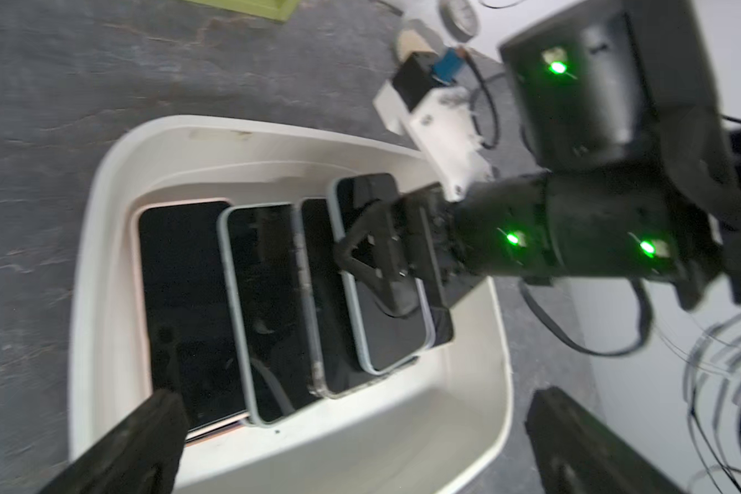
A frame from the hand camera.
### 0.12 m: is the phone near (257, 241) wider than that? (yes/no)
no

